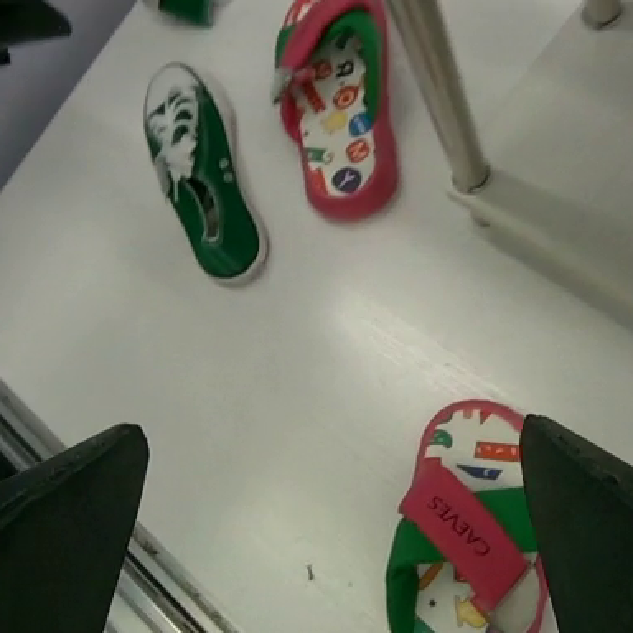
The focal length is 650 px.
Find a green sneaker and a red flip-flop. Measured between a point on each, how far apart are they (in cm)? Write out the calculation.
Green sneaker: at (188, 116), depth ≈ 59.6 cm
Red flip-flop: at (330, 55), depth ≈ 59.0 cm
Gap across the image ≈ 14.1 cm
Depth gap = 59.6 - 59.0 = 0.6 cm
Distance = √(gap across the image² + depth gap²) = √(14.1² + 0.6²) = 14.1 cm
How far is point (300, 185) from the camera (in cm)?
61.7
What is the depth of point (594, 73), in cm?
47.7
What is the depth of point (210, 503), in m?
0.566
